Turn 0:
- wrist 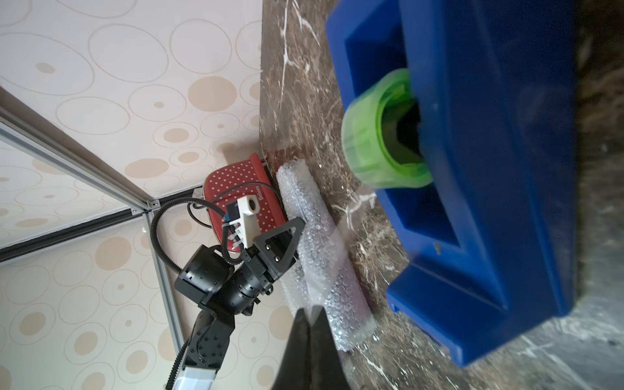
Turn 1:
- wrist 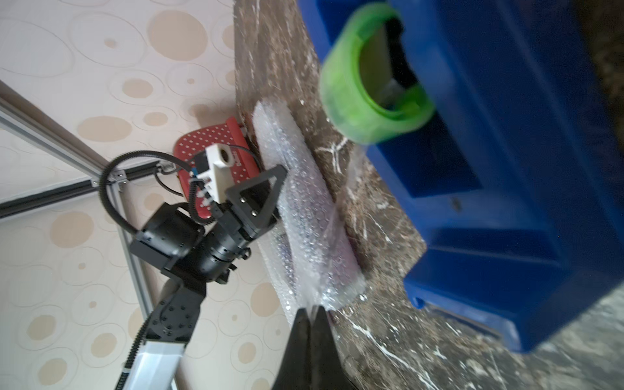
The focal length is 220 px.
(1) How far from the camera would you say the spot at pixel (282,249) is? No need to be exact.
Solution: Around 46 cm.
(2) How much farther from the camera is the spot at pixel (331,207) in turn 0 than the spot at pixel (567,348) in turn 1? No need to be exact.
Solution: 21 cm.
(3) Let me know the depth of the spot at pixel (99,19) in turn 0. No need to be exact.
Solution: Around 31 cm.
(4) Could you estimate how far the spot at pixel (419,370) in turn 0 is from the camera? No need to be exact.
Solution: Around 24 cm.
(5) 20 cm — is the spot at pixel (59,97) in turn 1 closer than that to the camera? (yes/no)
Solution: No.
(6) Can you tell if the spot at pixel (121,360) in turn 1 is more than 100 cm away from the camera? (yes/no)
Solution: No.
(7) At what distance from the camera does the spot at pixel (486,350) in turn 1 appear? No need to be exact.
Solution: Around 15 cm.
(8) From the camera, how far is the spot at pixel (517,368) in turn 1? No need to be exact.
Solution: Around 14 cm.
